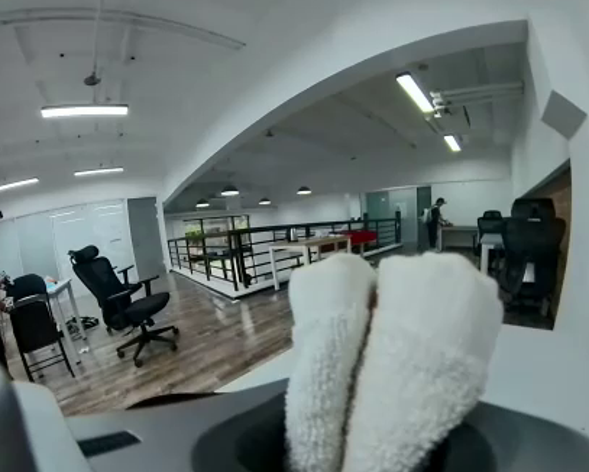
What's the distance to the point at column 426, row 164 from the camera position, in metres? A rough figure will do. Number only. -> 5.10
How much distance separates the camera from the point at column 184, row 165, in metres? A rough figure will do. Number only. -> 4.48
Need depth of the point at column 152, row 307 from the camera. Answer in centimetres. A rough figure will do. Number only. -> 184
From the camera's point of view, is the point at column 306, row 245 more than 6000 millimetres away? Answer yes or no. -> no
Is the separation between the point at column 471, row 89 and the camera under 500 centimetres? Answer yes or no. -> yes
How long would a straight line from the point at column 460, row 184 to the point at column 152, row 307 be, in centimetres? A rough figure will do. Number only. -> 638
